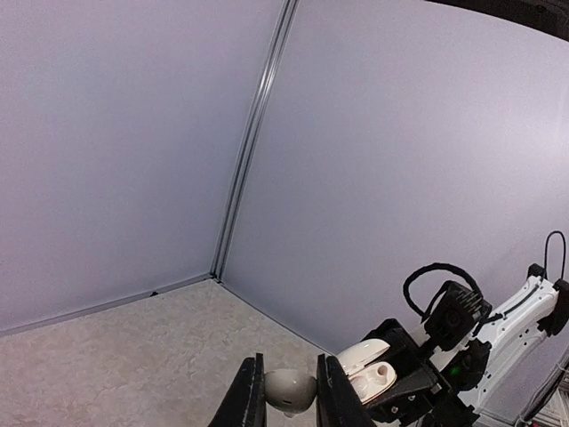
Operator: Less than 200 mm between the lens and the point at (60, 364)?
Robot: nope
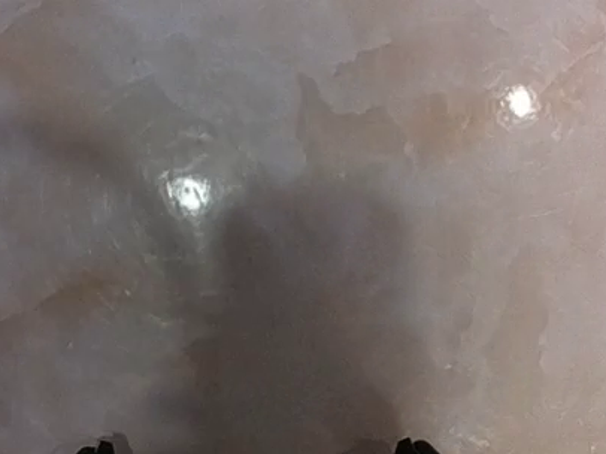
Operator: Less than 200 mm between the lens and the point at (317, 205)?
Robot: yep
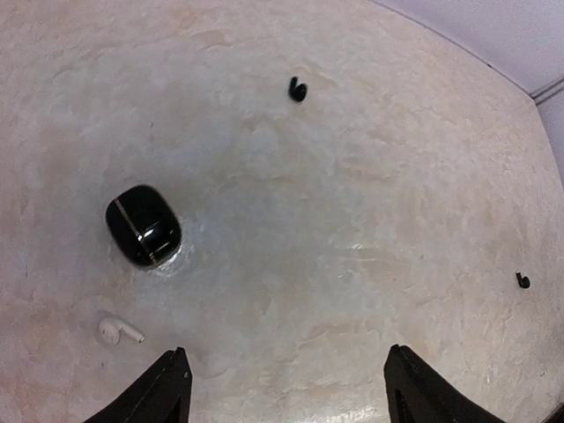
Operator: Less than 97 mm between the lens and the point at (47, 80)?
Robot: nope
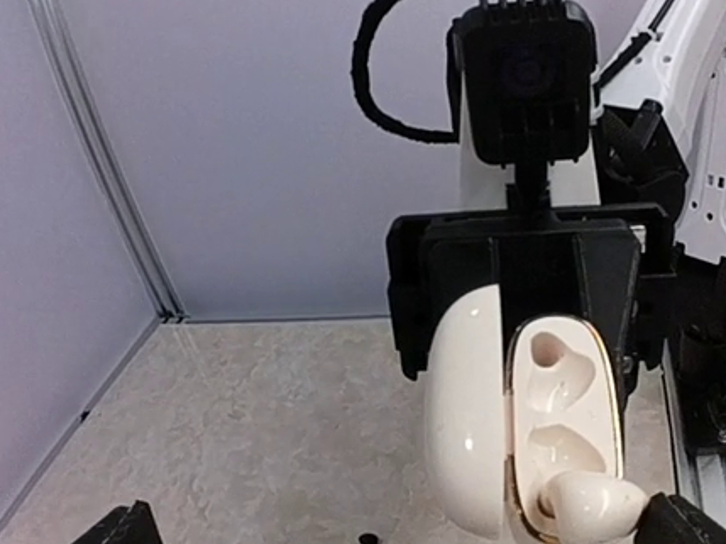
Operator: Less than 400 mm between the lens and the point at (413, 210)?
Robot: nope
